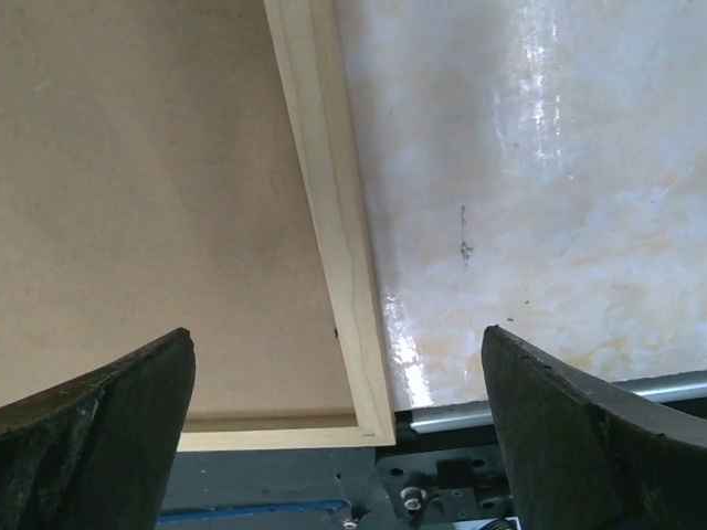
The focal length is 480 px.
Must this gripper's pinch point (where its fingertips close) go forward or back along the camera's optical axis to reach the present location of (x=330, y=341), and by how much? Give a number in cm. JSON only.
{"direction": "forward", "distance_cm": 5.2}

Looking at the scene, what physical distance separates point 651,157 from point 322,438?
17.4 centimetres

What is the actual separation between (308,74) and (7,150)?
0.102 m

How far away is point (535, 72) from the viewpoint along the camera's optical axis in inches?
5.35

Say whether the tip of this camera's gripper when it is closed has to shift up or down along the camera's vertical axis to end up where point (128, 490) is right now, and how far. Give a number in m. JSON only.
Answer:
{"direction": "down", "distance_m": 0.027}

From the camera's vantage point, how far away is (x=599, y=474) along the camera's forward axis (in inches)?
3.13

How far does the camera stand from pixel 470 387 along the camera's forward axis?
215 mm

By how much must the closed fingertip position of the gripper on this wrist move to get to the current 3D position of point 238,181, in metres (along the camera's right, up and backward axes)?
(-0.034, 0.050, -0.012)

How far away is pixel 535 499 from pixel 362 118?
0.368 ft

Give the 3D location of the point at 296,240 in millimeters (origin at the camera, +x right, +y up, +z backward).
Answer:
(-21, 9, -173)

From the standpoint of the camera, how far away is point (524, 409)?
0.113 metres

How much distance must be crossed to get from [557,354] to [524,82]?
0.116m

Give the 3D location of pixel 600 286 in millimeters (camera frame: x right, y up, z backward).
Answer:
(93, -8, -179)

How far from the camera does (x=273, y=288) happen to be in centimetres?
18.7

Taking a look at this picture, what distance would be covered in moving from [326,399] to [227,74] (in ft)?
0.475

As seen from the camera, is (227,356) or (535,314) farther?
(227,356)

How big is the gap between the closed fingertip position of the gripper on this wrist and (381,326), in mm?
52

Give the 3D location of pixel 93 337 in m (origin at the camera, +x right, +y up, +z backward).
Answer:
(-0.112, -0.031, -0.203)

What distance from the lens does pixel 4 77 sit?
0.456ft

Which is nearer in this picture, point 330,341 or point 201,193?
point 201,193

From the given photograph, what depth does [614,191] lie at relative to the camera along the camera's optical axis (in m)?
0.156

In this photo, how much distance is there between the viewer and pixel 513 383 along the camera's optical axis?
12.0cm

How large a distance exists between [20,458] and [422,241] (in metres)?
0.132

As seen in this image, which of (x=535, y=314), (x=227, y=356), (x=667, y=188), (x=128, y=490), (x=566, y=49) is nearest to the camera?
(x=128, y=490)

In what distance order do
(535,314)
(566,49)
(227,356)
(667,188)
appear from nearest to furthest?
(566,49) → (667,188) → (535,314) → (227,356)

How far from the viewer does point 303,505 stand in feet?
0.902
